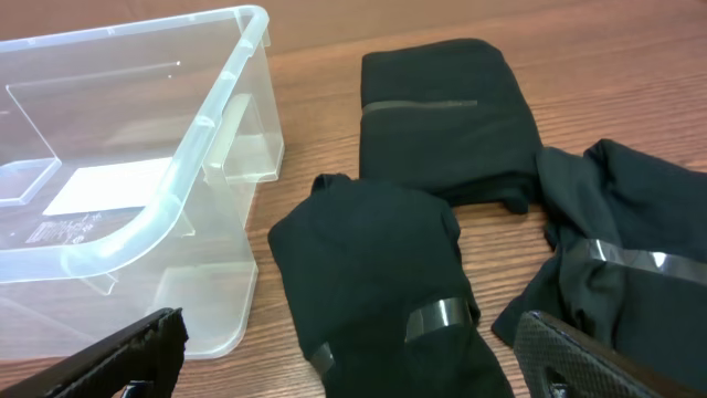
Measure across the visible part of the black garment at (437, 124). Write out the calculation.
Actual size ≈ 14.6 cm
Edge pixels: (362, 123), (535, 126)
Apparent size = √((535 − 362)² + (126 − 123)²) = 173 px
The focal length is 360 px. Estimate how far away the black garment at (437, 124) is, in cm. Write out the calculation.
Distance = focal length × actual size / apparent size = 360 × 14.6 / 173 = 30.4 cm
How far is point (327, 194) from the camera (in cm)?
25.6
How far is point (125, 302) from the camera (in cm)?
18.4
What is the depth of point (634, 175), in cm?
24.7
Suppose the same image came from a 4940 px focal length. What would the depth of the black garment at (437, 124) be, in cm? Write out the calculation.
Distance = focal length × actual size / apparent size = 4940 × 14.6 / 173 = 416.9 cm
